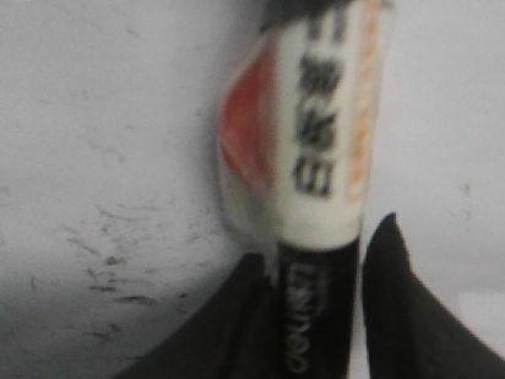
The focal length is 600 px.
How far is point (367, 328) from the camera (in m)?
0.116
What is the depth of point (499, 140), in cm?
12.2
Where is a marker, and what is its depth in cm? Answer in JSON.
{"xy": [297, 113], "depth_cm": 9.6}
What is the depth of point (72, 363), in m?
0.139
